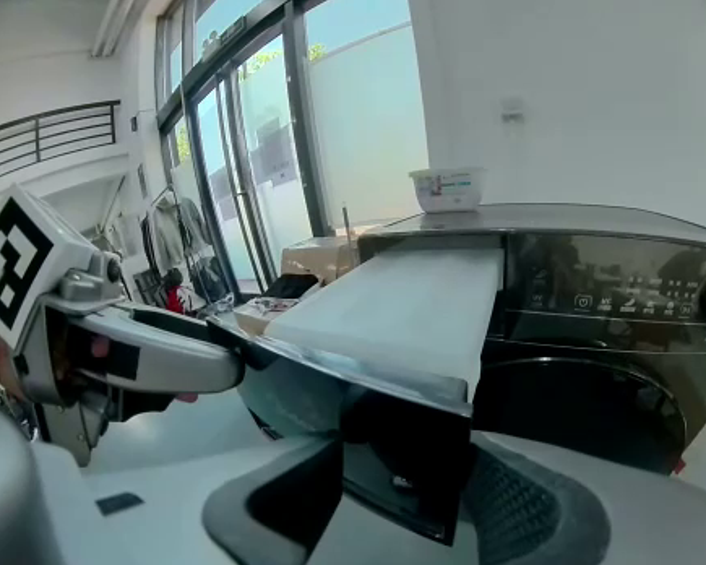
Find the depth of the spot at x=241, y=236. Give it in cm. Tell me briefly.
In this image, the depth of the spot at x=241, y=236 is roughly 245.8 cm.

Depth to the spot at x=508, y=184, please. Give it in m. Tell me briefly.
The camera is separated from the spot at x=508, y=184 by 0.855 m.

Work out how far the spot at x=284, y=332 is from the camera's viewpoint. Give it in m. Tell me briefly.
The camera is separated from the spot at x=284, y=332 by 0.162 m.

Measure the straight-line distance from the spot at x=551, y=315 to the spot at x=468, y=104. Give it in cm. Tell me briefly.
Straight-line distance, the spot at x=551, y=315 to the spot at x=468, y=104: 102.6 cm.

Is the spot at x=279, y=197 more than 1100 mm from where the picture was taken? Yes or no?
yes

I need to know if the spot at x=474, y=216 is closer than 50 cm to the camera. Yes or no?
yes

